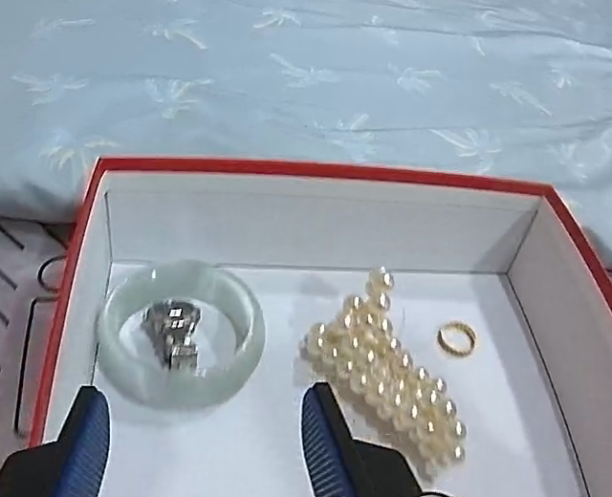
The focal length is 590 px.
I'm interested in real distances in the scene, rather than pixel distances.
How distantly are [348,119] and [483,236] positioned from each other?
0.110 meters

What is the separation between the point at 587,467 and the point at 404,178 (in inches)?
6.42

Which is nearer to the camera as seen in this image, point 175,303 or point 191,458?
point 191,458

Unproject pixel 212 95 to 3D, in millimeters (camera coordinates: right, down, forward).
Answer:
(-55, -94, 348)

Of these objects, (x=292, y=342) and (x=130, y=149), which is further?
(x=130, y=149)

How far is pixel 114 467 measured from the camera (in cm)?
20.8

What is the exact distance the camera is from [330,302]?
292mm

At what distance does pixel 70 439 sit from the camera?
100 mm

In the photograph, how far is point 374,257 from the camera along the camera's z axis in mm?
306

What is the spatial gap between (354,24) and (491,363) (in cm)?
30.9

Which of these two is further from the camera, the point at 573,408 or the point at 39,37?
the point at 39,37

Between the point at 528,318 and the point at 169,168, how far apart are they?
20.3 cm

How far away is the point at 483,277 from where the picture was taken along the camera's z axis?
324 mm

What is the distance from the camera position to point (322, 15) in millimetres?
471

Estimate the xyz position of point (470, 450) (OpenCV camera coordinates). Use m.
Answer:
(0.076, 0.088, 0.244)

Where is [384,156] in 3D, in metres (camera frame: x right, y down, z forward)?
(0.046, -0.052, 0.333)

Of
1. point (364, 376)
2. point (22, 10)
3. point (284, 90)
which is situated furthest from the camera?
point (22, 10)

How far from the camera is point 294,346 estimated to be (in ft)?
0.881

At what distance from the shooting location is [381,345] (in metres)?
0.250

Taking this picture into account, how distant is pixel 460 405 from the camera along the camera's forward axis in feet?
0.856

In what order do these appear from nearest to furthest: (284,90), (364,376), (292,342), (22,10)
(364,376), (292,342), (284,90), (22,10)

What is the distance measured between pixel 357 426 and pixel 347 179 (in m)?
0.111

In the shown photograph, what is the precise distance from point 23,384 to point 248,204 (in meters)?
0.130
